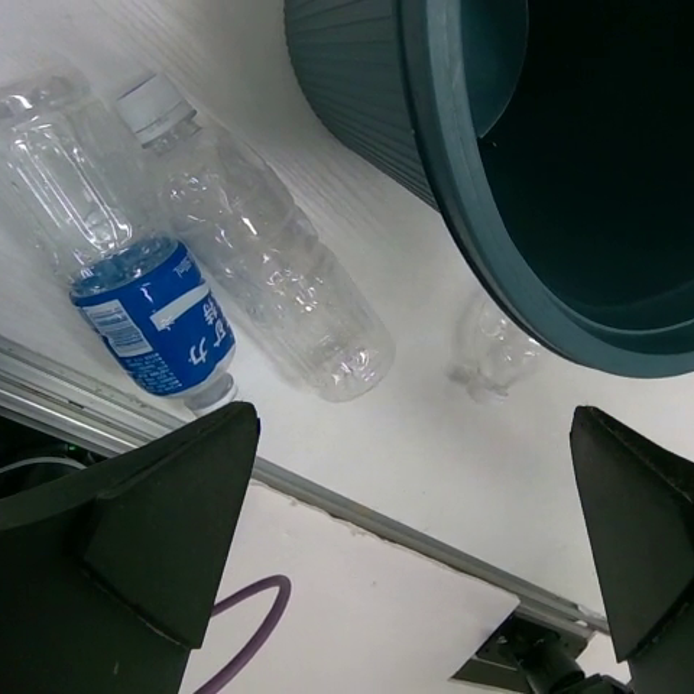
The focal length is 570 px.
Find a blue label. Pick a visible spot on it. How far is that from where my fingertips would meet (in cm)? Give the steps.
Where the fingertips would meet: at (411, 416), depth ~ 14.9 cm
Blue label: at (161, 324), depth ~ 29.4 cm
Forward = object depth - fingertip depth = 29.4 - 14.9 = 14.5 cm
Right of the fingertips ~ -13.5 cm
Down from the fingertips ~ -3.1 cm
Straight-line distance = sqrt(forward**2 + right**2 + down**2) = sqrt(14.5**2 + (-13.5)**2 + (-3.1)**2) = 20.1 cm
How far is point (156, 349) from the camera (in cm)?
29.9
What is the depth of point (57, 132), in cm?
24.8
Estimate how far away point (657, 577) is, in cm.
9.2
